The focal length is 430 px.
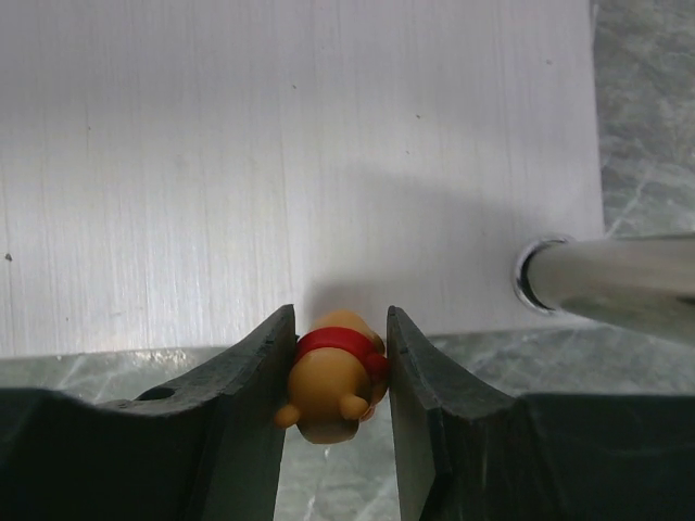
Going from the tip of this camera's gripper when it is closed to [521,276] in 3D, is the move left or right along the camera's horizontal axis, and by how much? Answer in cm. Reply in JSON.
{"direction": "right", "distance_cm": 6.8}

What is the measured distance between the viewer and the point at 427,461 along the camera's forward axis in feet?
0.202

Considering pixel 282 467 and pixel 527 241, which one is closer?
pixel 527 241

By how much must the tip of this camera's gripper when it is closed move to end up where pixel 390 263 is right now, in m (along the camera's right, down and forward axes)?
(0.019, -0.017, 0.014)

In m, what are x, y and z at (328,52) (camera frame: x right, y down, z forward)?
(-0.010, -0.079, 0.163)

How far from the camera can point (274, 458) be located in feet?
0.357

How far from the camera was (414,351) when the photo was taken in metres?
0.097

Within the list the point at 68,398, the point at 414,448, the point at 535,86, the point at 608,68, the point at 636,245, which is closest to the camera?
the point at 68,398

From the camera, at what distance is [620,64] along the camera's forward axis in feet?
0.737

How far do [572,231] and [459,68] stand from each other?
0.248 ft

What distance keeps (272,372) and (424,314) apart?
76 mm

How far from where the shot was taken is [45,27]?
165 millimetres

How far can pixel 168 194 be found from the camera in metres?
0.165

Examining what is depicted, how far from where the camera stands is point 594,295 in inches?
4.70

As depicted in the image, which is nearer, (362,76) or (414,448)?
(414,448)

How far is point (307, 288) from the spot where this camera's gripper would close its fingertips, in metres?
0.021

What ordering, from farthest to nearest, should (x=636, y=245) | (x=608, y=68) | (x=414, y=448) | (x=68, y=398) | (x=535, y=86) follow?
(x=608, y=68) > (x=535, y=86) > (x=636, y=245) > (x=414, y=448) > (x=68, y=398)

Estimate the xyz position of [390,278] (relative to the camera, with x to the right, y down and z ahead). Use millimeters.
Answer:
(13, 8, 163)

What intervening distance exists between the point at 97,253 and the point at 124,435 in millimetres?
144

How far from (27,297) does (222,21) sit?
133 mm

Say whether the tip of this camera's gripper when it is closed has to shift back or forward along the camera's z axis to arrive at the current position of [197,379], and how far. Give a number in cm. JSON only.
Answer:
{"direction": "back", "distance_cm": 6.9}

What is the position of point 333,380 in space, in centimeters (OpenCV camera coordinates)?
(-0.5, 3.1, 10.7)

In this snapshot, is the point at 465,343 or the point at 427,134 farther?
the point at 465,343

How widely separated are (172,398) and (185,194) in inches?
4.58

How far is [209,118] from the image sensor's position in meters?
0.164

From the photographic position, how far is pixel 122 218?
0.543ft

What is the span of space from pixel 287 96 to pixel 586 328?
19.1cm
